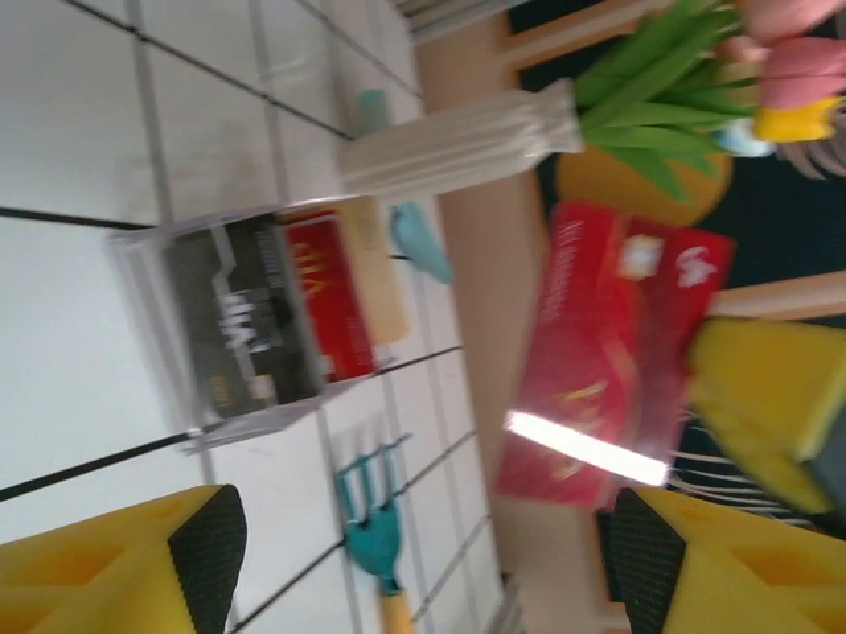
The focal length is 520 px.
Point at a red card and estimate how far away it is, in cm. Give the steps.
Location: (341, 336)
Edges: (309, 218), (352, 376)
Span in the image = sqrt((352 - 309)**2 + (376 - 218)**2) = 164 px
Physical span ~ 8.6 cm
Distance = focal length * physical span / span in the image = 520 * 8.6 / 164 = 27.3 cm
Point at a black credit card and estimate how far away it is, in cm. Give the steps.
Location: (251, 340)
Edges: (220, 224), (267, 407)
Span in the image = sqrt((267 - 220)**2 + (407 - 224)**2) = 189 px
Physical span ~ 8.9 cm
Distance = focal length * physical span / span in the image = 520 * 8.9 / 189 = 24.5 cm
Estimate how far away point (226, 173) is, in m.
0.30
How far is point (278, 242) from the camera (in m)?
0.24
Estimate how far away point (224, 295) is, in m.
0.24
